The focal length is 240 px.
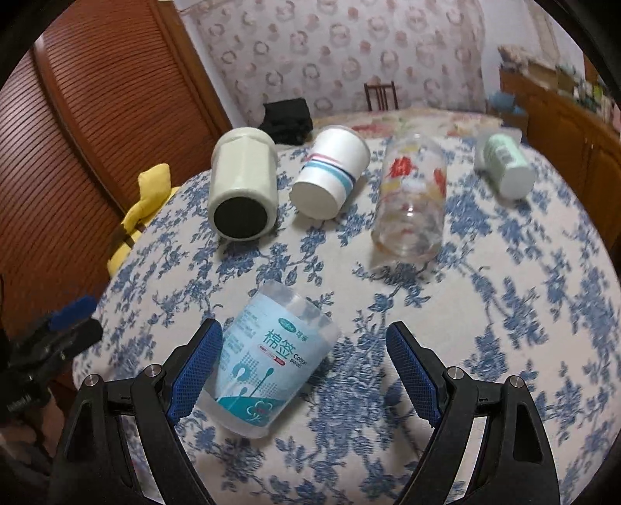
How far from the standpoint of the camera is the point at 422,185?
145 millimetres

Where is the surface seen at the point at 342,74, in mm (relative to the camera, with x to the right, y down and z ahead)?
(300, -1431, 1454)

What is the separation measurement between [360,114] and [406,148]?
1.220 m

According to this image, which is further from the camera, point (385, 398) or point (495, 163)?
point (495, 163)

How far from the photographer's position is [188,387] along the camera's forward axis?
0.236ft

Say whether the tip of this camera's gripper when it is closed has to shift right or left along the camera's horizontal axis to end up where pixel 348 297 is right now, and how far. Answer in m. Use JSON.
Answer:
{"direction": "right", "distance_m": 0.031}

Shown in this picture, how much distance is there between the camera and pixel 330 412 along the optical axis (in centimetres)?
12.0

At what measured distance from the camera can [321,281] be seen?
18.6cm

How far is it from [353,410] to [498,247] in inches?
6.59

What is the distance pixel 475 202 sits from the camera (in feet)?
0.609

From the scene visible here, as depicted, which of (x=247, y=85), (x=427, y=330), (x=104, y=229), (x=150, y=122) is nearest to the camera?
(x=427, y=330)

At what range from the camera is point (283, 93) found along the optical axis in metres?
1.681

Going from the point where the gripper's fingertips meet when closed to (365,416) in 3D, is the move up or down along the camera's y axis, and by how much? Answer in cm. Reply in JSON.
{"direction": "down", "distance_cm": 5.5}

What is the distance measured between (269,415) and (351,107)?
2.084m

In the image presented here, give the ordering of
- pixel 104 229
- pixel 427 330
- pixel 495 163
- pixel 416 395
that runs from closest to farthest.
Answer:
pixel 416 395
pixel 427 330
pixel 495 163
pixel 104 229

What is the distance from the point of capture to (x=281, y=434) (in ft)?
0.384

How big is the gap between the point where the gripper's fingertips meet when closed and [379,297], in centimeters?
6.1

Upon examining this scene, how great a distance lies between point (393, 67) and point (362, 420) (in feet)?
6.716

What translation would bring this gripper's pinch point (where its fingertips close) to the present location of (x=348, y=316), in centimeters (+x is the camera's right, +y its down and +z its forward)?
(2.9, 0.4, 3.0)

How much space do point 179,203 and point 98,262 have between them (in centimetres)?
54.8

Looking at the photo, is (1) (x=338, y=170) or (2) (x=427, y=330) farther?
(1) (x=338, y=170)

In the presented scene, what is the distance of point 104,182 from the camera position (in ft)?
1.933

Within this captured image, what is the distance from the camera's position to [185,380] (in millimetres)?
72

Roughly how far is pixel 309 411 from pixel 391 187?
0.517ft

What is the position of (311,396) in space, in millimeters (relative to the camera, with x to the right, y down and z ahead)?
(4, 86, 130)

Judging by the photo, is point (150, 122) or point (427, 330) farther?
point (150, 122)

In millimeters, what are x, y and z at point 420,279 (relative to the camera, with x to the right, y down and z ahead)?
(84, 16, 159)
